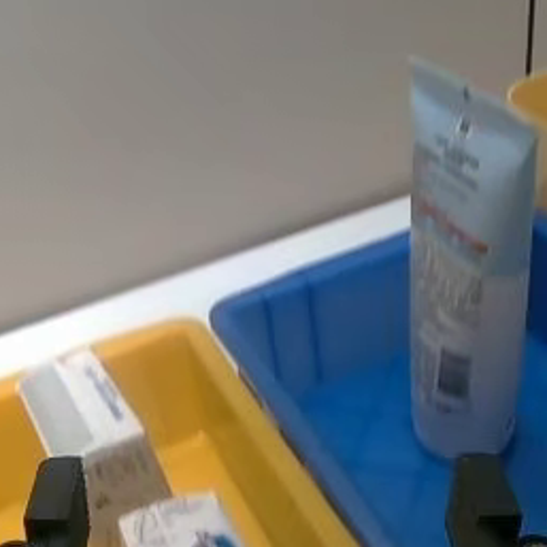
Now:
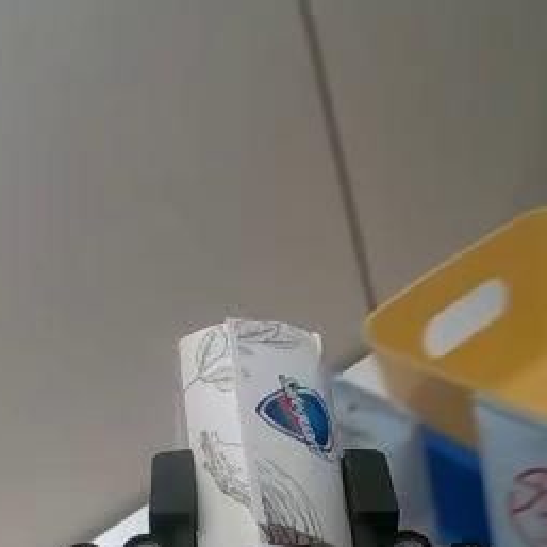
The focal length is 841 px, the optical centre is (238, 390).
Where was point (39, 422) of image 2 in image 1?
[138, 137]
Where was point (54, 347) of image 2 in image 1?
[168, 55]
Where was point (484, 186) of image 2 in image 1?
out of view
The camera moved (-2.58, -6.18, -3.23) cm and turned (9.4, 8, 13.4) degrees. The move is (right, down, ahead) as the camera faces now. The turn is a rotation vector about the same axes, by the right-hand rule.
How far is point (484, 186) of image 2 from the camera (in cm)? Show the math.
Match in image 1: out of view, so can't triangulate
Estimated depth ≈ 66.1 cm
